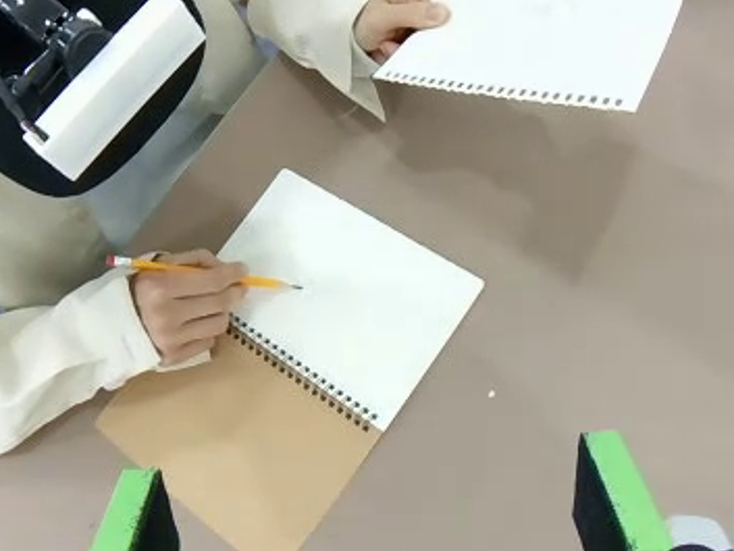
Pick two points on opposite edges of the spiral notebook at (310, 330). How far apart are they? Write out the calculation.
Physical size: about 27.4 cm
Opposite edges: (185, 503), (387, 226)
Size in pixels = sqrt((387 - 185)^2 + (503 - 226)^2) = 343 px
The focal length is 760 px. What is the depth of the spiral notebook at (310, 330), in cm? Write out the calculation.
Distance = focal length * physical size / size in pixels = 760 * 27.4 / 343 = 60.7 cm
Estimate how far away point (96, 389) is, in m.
0.57
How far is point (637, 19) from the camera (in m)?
0.42
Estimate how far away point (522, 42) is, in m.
0.46
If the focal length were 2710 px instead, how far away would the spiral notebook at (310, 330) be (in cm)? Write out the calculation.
Distance = focal length * physical size / size in pixels = 2710 * 27.4 / 343 = 216.5 cm
